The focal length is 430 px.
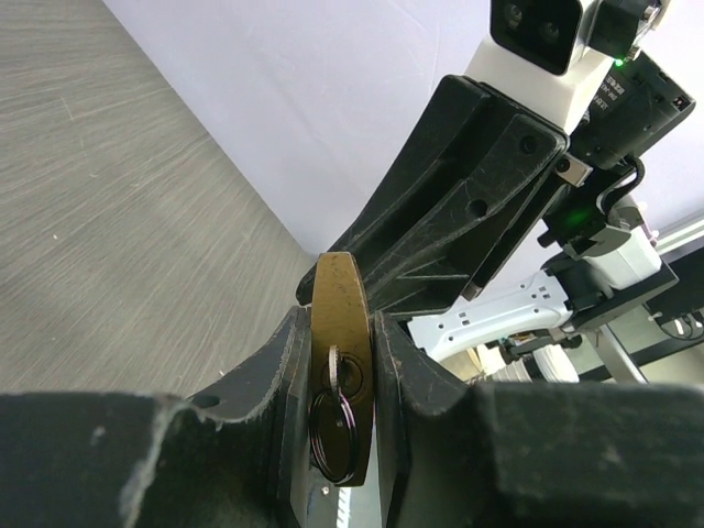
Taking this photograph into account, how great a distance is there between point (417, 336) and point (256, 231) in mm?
296

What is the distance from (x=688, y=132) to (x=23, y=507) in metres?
0.88

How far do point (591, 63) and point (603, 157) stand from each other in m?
0.08

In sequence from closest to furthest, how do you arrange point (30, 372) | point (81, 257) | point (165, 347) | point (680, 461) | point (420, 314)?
point (680, 461) → point (420, 314) → point (30, 372) → point (81, 257) → point (165, 347)

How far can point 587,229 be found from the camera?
0.956ft

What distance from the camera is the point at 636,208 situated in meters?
0.31

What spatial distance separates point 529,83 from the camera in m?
0.19

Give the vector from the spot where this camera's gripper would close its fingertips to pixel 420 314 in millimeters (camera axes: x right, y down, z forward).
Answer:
(37, 6, 68)

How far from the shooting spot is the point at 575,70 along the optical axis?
0.18m

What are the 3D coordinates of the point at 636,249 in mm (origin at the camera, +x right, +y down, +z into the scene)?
(272, -16, 410)

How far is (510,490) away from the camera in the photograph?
0.117 ft

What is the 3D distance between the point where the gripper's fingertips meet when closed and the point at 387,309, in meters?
0.06

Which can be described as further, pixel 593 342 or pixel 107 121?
pixel 593 342

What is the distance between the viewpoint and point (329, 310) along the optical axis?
123 millimetres

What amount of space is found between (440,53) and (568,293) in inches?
15.55

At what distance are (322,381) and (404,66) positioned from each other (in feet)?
2.10

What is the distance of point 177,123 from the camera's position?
23.88 inches

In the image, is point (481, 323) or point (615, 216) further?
point (481, 323)

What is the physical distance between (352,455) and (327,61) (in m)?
0.66

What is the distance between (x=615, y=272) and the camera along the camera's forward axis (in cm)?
45.0

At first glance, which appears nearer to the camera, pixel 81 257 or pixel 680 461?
pixel 680 461

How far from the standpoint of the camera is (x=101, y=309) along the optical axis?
355 mm

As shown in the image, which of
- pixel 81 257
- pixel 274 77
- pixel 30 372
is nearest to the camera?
pixel 30 372

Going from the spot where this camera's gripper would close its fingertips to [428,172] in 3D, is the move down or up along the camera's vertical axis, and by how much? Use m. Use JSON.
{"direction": "up", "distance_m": 0.060}

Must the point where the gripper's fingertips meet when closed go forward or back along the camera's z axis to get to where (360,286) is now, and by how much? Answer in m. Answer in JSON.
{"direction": "back", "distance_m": 0.023}

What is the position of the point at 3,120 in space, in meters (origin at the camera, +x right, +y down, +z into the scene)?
(-0.297, -0.124, 0.363)

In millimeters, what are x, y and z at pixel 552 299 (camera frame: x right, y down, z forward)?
(234, 39, 504)
